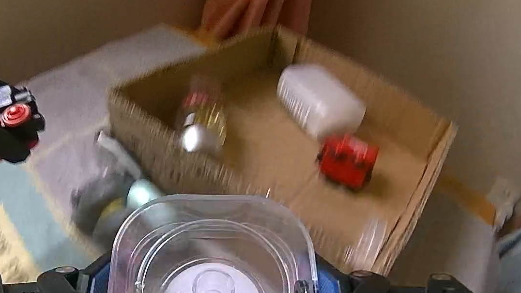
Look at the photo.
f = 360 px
depth at the cardboard box at column 269, row 158 (centimetres) ... 34.0
the white container at column 317, row 100 depth (from camera) (centimetres) ... 35.1
the white container at column 317, row 100 estimated length (centimetres) ... 10.0
